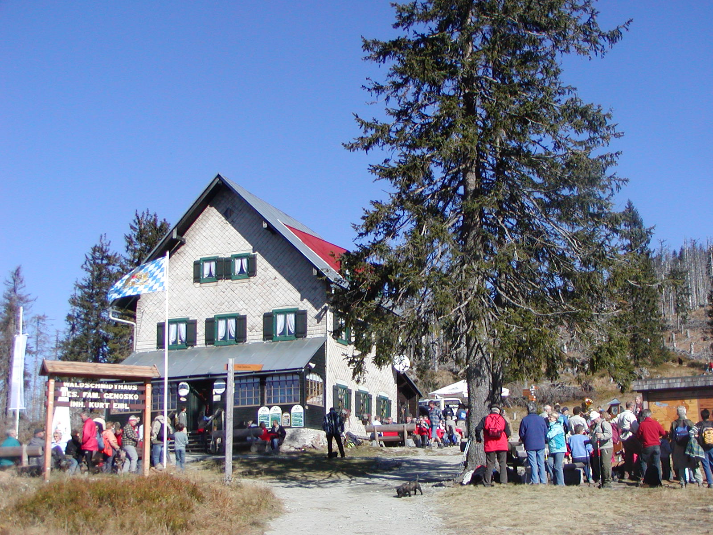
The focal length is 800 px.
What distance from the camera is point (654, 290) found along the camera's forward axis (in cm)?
1719

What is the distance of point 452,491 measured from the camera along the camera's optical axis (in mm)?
15203

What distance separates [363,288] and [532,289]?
377cm

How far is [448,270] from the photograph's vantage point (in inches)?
669

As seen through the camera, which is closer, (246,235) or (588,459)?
(588,459)

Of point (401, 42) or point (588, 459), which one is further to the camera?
point (401, 42)

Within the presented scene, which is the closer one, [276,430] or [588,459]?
[588,459]

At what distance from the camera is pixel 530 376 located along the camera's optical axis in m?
16.9

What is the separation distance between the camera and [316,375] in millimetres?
30984

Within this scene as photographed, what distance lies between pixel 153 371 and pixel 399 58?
28.9 feet

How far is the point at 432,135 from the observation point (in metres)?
17.4

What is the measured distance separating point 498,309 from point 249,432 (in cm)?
1505

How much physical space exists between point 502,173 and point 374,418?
17101 millimetres

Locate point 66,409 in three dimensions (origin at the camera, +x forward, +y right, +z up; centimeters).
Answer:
(2347, -852, -415)

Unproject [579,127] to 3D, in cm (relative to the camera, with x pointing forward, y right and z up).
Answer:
(1750, 487, 307)

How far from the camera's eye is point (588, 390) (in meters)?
52.2

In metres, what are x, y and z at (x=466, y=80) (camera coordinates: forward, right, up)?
(17.70, 2.43, 4.15)

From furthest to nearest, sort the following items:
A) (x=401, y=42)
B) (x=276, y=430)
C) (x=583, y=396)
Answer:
(x=583, y=396)
(x=276, y=430)
(x=401, y=42)

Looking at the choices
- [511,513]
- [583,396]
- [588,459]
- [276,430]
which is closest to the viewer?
[511,513]

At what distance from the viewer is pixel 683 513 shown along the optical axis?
11789mm

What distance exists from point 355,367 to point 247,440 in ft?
41.1

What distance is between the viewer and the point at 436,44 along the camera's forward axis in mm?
17906

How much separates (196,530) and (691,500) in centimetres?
775
